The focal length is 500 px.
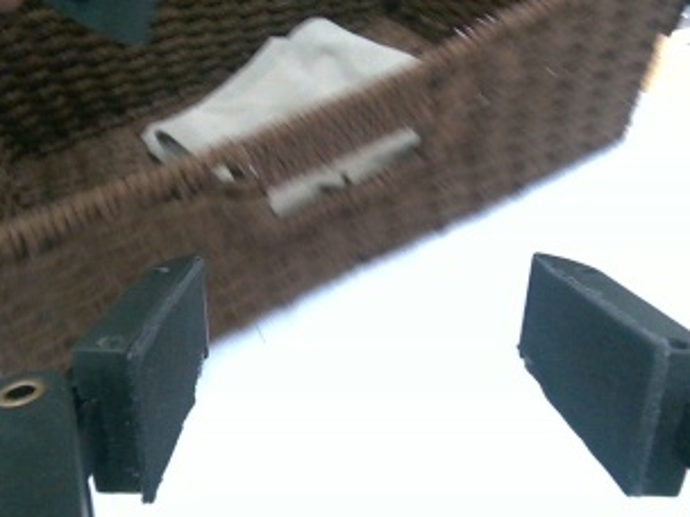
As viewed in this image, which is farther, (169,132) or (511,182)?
(169,132)

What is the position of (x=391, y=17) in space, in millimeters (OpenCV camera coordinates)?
(42, -223, 456)

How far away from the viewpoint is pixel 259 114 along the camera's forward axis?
14.65 inches

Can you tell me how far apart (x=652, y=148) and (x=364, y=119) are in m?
0.208

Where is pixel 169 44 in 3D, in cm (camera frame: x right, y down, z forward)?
(-14.0, -17.0, 38.2)

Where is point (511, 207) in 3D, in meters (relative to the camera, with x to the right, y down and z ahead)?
(0.097, -0.030, 0.293)

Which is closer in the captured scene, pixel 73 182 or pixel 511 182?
pixel 511 182

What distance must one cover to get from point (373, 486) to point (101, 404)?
166mm

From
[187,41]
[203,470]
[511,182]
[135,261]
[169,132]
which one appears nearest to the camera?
[135,261]

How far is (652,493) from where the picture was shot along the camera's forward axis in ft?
0.244

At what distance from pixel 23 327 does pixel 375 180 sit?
16.3 centimetres

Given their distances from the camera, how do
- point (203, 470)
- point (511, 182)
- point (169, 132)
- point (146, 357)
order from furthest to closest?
point (169, 132), point (511, 182), point (203, 470), point (146, 357)

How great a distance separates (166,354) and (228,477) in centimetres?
16.4

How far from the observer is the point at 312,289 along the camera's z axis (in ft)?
0.879

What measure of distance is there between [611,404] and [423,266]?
0.197 meters

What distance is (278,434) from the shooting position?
0.741ft

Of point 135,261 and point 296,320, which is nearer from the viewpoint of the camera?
point 135,261

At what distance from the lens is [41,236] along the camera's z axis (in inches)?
6.55

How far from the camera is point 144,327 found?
71 millimetres

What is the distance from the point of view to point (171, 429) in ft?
0.261

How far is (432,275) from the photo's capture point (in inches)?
10.63

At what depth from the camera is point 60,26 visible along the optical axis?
0.339m

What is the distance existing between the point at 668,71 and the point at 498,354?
25.7 centimetres
